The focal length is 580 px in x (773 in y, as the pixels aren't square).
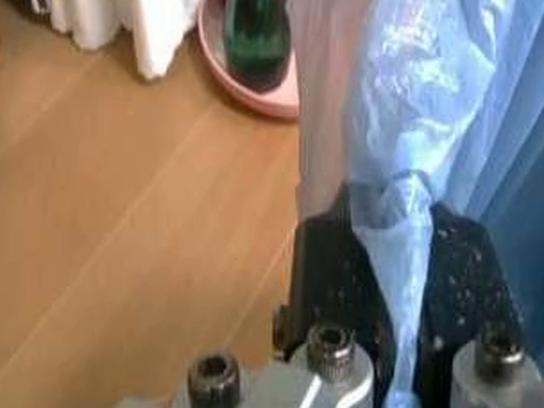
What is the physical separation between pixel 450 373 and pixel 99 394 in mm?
434

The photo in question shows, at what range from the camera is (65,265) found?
1.751 feet

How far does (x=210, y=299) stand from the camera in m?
0.525

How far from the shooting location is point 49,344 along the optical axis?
0.500 m

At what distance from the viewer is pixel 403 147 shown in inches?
3.90

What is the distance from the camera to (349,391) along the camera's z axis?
0.287 feet

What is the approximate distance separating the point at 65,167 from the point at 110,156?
0.136 feet

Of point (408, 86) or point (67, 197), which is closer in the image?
point (408, 86)

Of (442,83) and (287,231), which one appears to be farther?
(287,231)

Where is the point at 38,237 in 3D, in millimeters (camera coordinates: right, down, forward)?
(-209, 22, 545)

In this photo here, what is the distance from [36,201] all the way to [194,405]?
1.692 ft

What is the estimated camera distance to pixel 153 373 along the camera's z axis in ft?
1.614

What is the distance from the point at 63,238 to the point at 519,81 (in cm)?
45.8

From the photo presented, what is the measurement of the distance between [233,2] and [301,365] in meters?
0.523

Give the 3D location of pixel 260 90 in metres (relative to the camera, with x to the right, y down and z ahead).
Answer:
(-0.011, -0.092, 0.624)

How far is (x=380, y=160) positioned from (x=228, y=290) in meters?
0.439

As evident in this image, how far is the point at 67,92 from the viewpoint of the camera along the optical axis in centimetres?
62.5

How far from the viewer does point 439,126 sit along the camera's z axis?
0.104m

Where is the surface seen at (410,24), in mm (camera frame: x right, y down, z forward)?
(25, -25, 103)

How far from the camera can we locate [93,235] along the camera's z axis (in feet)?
1.801

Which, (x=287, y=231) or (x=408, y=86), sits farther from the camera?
(x=287, y=231)
